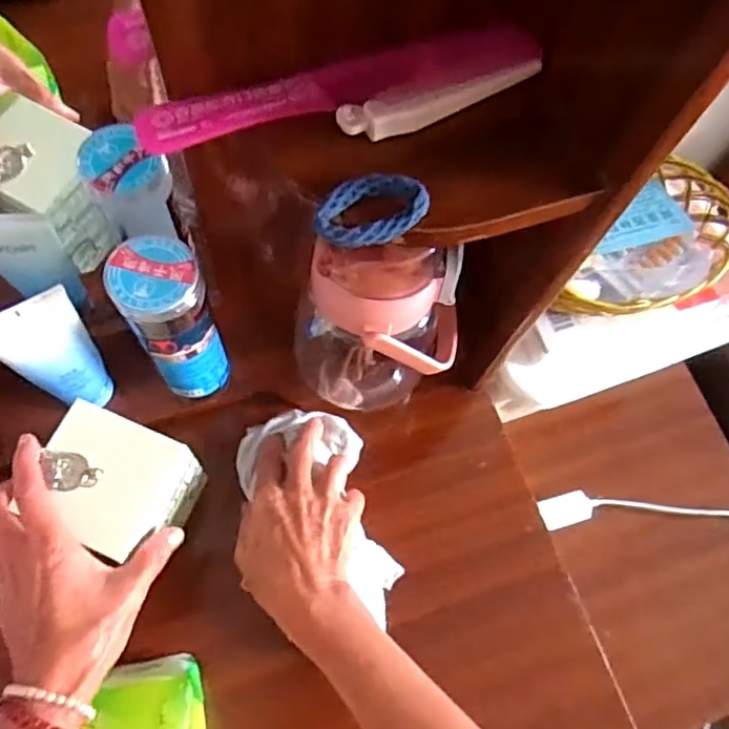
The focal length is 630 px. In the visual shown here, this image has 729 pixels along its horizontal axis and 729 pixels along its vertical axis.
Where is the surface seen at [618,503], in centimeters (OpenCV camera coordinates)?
(27.4, 15.0, 68.5)

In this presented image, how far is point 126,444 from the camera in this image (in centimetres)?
41.0

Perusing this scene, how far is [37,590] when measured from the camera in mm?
350

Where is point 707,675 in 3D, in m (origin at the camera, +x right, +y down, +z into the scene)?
(0.345, 0.314, 0.639)

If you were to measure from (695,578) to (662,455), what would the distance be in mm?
131

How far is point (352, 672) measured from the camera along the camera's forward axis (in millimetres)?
360

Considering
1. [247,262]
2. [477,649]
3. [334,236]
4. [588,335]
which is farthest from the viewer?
[588,335]

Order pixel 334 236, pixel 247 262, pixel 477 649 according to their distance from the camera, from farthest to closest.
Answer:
pixel 247 262, pixel 477 649, pixel 334 236

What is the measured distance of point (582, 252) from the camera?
1.138 ft

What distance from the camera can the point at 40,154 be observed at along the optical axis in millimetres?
483

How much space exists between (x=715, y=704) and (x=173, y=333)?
0.635 meters

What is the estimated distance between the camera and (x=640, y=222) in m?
0.520

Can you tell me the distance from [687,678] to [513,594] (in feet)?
0.954

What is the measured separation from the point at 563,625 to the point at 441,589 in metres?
0.096

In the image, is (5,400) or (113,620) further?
(5,400)

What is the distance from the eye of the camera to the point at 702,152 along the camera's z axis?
2.147ft

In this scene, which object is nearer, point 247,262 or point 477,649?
point 477,649

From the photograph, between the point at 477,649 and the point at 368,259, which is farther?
the point at 477,649

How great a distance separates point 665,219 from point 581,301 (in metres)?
0.116

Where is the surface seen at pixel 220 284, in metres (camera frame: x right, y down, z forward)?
(-0.125, -0.070, 0.551)

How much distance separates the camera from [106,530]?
1.263 ft

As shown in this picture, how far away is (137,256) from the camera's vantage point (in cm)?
37.8

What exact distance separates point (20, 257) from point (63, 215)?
0.267ft
